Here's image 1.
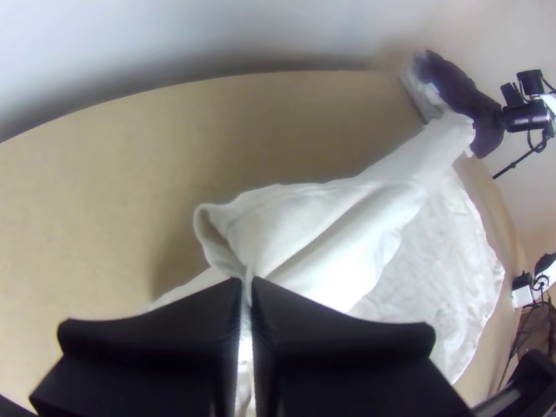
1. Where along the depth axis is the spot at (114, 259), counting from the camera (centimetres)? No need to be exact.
19
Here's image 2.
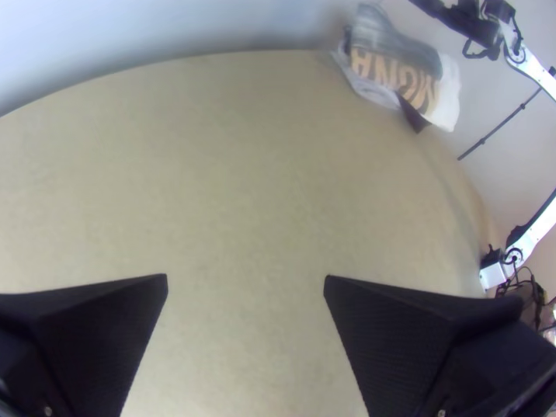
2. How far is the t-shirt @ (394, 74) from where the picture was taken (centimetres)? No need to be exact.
49
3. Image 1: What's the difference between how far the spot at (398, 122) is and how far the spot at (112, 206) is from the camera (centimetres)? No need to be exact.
27
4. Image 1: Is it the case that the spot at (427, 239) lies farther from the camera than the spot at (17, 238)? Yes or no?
yes
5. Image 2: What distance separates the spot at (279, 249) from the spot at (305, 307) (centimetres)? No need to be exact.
7
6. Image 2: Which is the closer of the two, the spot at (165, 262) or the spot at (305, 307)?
spot at (165, 262)
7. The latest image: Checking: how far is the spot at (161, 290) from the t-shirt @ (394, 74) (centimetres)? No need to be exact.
60
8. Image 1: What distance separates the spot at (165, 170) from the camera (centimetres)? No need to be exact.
25
